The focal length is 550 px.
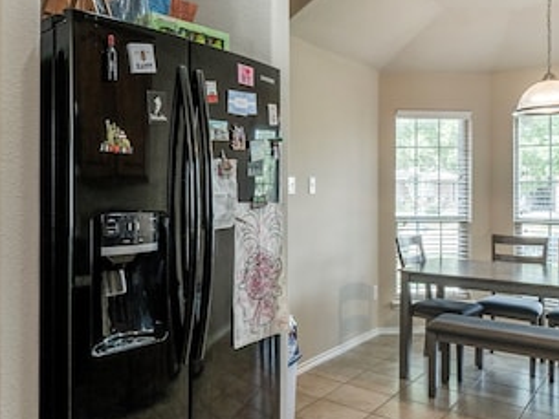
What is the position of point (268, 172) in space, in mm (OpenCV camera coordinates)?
(-46, -136, 1984)

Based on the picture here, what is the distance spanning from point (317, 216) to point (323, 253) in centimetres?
29

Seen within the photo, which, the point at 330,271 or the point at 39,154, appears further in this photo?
the point at 330,271

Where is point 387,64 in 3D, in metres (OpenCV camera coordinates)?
(0.95, -1.30, 4.95)

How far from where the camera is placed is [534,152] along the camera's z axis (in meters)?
5.15

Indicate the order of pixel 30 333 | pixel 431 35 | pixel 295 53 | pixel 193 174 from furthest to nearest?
pixel 431 35, pixel 295 53, pixel 193 174, pixel 30 333

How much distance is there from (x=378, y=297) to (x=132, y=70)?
4.04 metres

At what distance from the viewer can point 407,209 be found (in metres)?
5.17

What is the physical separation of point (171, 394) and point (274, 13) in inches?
56.7

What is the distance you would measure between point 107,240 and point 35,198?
0.21 meters

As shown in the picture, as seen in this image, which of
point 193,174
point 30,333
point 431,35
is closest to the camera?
point 30,333

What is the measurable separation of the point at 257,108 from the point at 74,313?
0.96 metres

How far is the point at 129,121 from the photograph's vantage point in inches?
56.0

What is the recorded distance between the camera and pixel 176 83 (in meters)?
1.56

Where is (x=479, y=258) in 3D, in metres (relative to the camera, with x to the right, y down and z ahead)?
(1.80, 0.44, 5.27)

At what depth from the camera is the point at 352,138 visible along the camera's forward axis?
4.64 m

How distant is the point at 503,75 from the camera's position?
521 centimetres

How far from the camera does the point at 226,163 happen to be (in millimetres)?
1758

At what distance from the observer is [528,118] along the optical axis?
5.17m

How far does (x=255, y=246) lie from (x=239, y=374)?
432 millimetres

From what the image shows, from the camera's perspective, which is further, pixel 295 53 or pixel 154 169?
pixel 295 53

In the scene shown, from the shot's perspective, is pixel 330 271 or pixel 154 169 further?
pixel 330 271

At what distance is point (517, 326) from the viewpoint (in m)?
3.34
